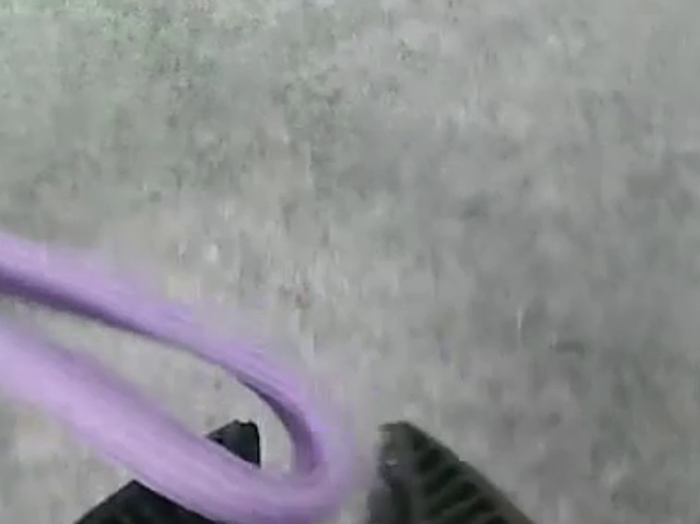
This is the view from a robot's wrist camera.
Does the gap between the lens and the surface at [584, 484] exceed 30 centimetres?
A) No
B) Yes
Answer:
A)
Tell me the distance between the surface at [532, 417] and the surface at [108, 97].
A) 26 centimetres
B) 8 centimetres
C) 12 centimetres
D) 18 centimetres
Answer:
D)
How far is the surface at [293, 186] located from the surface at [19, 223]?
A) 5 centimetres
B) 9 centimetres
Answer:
B)
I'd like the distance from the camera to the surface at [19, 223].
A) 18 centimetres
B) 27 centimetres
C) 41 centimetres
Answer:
B)
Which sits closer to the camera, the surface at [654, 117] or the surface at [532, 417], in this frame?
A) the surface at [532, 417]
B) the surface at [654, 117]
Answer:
A)
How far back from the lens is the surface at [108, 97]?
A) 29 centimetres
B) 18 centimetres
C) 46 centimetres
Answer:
A)
